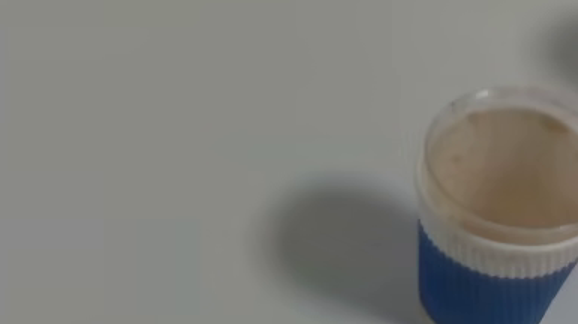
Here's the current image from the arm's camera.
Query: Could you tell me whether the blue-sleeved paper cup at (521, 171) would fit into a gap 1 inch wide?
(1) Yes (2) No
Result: (2)
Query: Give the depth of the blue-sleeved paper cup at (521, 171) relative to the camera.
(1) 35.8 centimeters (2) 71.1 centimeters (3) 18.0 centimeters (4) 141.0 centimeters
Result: (1)
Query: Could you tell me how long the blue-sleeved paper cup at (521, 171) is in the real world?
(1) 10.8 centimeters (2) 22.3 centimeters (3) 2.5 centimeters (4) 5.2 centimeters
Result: (1)
